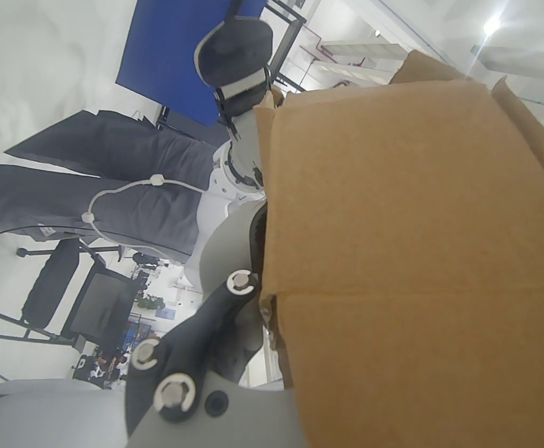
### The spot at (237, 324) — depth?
It's 8.0 centimeters away.

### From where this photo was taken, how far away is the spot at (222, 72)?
I'd estimate 18.7 centimeters.

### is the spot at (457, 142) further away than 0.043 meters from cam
yep

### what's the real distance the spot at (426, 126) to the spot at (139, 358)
Roughly 12.2 centimeters in a straight line.

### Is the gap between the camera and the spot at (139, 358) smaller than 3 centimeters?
nope

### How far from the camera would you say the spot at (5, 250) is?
Somewhere near 141.6 centimeters.

